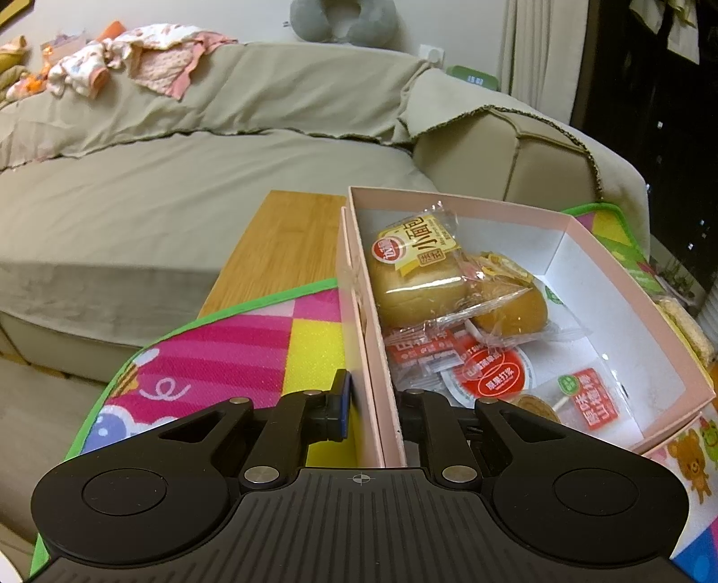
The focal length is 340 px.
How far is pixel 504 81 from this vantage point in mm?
764

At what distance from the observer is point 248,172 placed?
554 mm

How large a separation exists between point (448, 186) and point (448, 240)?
0.422 metres

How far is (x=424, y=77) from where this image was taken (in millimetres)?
707

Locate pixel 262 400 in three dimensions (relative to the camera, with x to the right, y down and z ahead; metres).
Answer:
(-0.049, 0.052, 0.157)

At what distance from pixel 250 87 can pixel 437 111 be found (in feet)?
1.762

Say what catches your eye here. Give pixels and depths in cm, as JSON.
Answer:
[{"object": "pink box", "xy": [637, 323], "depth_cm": 16.5}]

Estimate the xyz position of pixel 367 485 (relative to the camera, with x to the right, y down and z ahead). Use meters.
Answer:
(0.001, 0.035, 0.055)

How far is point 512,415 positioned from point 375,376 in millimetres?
46

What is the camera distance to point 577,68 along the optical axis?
1.702ft

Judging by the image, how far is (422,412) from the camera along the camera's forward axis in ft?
0.293

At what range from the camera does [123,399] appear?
14.0 centimetres

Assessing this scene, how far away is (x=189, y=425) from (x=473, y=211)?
217mm

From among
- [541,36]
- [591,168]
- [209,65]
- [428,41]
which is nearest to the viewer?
[591,168]

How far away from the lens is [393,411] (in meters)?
0.093

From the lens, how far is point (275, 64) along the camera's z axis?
2.402 feet

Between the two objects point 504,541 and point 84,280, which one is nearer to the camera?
point 504,541

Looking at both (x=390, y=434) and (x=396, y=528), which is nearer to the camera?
(x=396, y=528)
